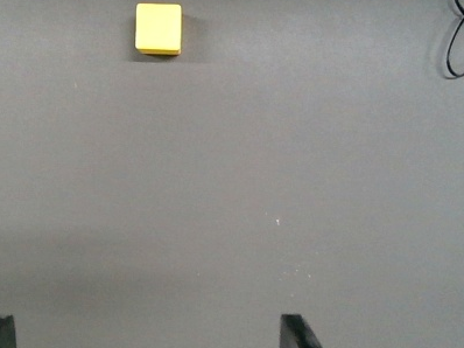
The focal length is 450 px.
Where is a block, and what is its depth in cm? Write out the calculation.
Pixel: (156, 27)
Edges: (134, 29), (182, 29)
Apparent size = 182 - 134 = 48 px
True size ≈ 5.4 cm
Distance from the camera = focal length × true size / apparent size = 450 × 5.4 / 48 = 50.6 cm
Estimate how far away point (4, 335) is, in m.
0.142
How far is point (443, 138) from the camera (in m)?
0.552
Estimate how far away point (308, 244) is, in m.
0.580
